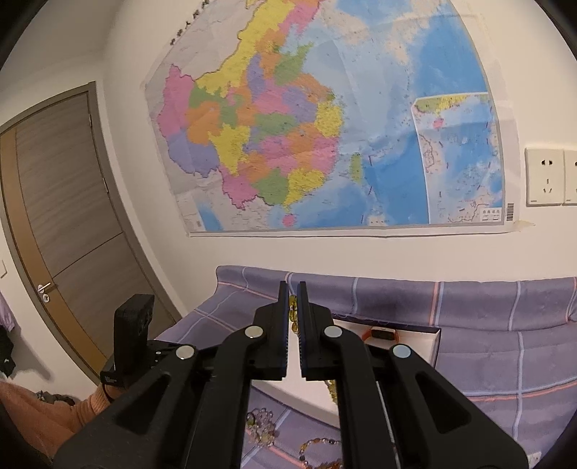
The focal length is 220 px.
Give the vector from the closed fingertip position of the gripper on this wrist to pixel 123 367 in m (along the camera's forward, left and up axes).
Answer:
(0.024, 0.181, -0.109)

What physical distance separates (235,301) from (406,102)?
1.891ft

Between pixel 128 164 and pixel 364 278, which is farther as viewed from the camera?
pixel 128 164

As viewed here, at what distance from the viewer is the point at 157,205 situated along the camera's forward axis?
2.961ft

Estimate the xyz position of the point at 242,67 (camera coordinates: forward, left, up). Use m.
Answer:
(0.347, 0.098, 0.331)

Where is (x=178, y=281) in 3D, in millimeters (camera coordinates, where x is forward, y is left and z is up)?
(1239, 707, -311)

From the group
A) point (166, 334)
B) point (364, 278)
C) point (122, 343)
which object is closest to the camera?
point (122, 343)

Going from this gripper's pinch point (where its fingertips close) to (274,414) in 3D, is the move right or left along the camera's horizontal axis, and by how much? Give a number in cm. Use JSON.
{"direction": "left", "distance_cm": 2.6}

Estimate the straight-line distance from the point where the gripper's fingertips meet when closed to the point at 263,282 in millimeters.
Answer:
469

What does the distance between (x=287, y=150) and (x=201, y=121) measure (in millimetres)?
278

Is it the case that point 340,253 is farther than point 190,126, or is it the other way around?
point 190,126

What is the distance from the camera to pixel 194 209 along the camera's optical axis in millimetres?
691

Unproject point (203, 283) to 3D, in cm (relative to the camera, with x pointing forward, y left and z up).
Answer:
(95.9, 41.0, -23.8)

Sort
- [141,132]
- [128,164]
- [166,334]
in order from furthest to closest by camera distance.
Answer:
[128,164]
[141,132]
[166,334]

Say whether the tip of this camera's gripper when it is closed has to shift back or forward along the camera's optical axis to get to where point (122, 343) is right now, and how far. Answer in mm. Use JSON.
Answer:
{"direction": "forward", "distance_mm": 28}

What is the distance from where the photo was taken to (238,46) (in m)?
0.325

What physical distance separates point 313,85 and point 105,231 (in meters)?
1.473

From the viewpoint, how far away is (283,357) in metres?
0.068

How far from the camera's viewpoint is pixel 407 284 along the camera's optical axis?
36.0 centimetres

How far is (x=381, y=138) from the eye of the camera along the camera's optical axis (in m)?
0.289

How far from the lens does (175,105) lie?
511 millimetres

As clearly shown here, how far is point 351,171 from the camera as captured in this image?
34.2cm

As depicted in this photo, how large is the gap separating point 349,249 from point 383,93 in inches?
11.32

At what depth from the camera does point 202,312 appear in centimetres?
54.3

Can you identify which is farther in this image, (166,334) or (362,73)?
(166,334)

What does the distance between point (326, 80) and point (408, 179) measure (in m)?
0.200

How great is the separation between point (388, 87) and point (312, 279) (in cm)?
40.7
